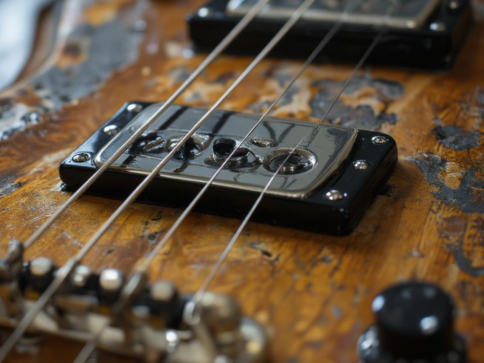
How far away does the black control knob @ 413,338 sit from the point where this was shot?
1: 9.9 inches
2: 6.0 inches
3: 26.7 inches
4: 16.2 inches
1
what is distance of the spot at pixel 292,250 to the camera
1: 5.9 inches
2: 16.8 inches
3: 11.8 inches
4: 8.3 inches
3
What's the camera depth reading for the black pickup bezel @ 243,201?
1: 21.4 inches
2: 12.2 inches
2
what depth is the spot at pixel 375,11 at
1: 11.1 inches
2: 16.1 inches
2
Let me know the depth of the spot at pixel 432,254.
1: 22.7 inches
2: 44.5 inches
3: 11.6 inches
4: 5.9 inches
3
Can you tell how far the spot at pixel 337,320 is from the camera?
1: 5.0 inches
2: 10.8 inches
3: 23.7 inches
2
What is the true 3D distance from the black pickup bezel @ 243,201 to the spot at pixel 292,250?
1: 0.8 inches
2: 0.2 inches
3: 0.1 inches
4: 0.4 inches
1
